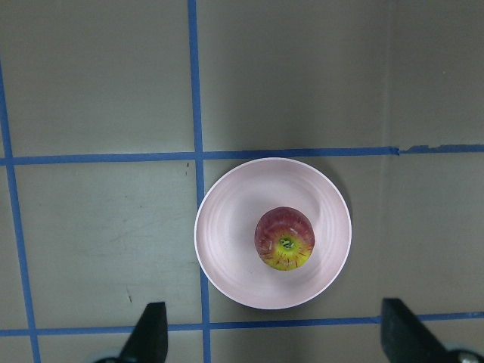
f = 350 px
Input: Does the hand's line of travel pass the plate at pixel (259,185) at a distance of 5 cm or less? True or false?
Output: True.
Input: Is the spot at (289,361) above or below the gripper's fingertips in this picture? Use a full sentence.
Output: In the picture, the spot at (289,361) is below the gripper's fingertips.
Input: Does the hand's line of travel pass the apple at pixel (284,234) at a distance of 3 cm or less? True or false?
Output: False.
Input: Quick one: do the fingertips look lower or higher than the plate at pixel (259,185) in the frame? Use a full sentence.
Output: In the frame, the fingertips appear lower than the plate at pixel (259,185).
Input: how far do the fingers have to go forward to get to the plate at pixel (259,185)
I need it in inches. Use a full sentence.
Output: The fingertips would come level with the plate at pixel (259,185) after a forward move of 11.7 in.
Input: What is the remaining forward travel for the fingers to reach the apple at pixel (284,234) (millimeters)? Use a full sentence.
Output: Looking down the gripper's axis, the fingertips are behind the apple at pixel (284,234) by 237 mm.
